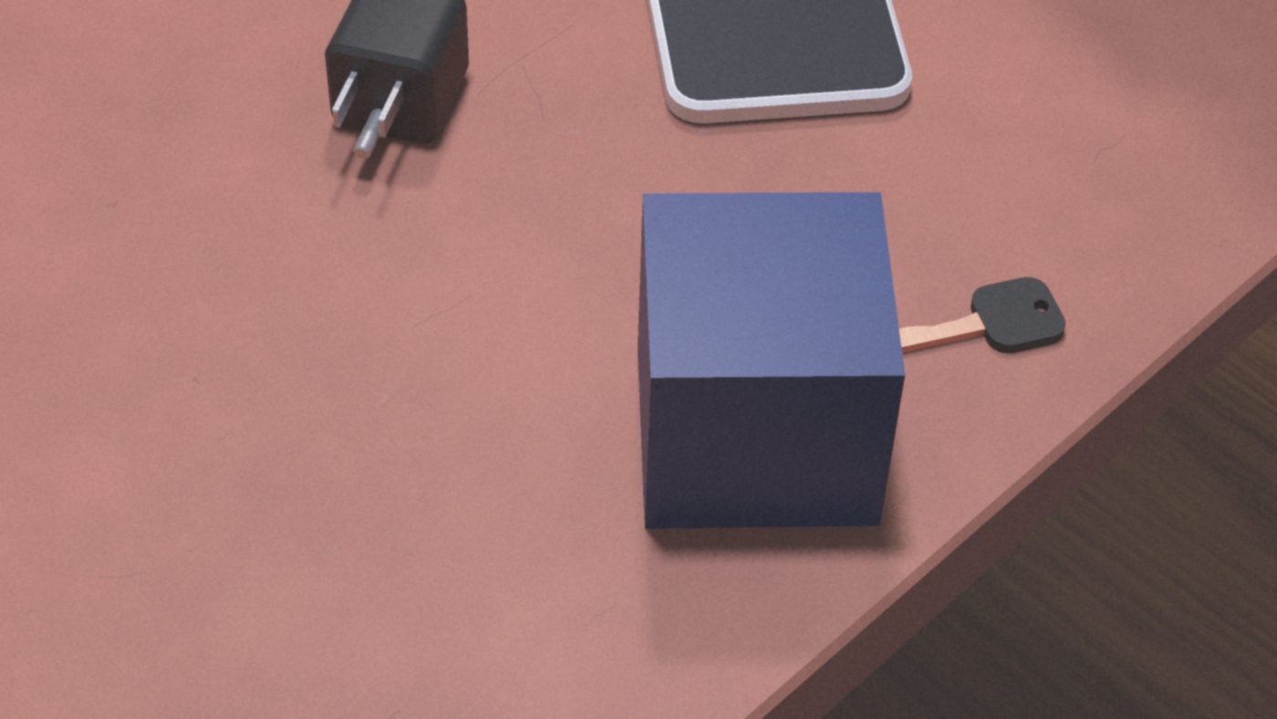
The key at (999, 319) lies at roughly 62 cm from the camera.
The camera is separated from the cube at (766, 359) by 54 cm.
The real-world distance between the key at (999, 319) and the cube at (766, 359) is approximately 10 cm.
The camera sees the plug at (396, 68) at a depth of 64 cm.
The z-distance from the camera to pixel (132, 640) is 55 cm.
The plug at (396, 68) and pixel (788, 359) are 16 cm apart.
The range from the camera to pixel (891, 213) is 65 cm.
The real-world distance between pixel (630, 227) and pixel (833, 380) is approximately 12 cm.
